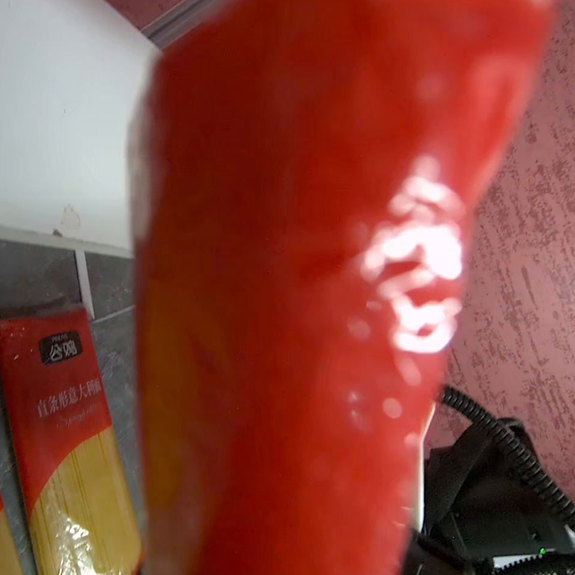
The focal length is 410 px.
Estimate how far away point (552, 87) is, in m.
0.58
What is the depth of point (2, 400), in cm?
31.5
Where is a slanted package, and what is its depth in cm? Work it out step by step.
Position in the image: (83, 527)
Edge pixels: (19, 472), (117, 452)
Apparent span = sqrt((117 - 19)^2 + (472 - 452)^2) = 100 px
True span: about 7.9 cm
Distance = focal length * true span / apparent span = 410 * 7.9 / 100 = 32.4 cm
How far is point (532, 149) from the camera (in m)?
0.60
